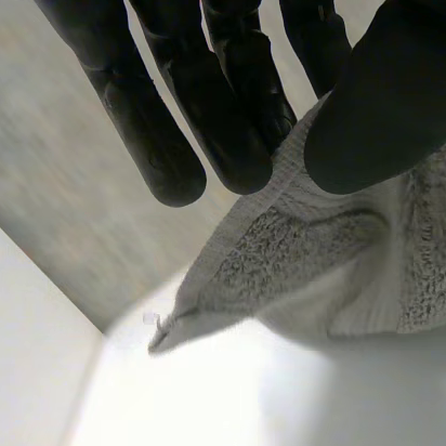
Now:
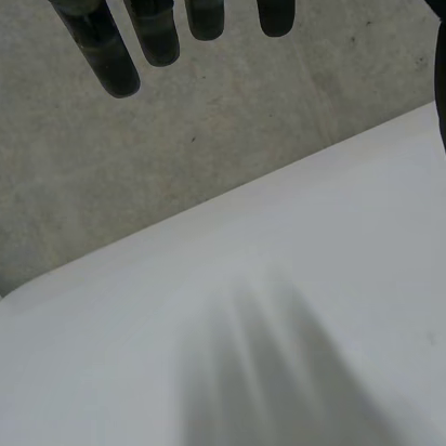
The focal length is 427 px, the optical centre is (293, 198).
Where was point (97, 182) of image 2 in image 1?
[167, 209]
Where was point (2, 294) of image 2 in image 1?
[102, 331]
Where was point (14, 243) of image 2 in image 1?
[103, 282]
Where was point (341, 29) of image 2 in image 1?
[370, 8]
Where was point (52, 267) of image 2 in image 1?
[142, 299]
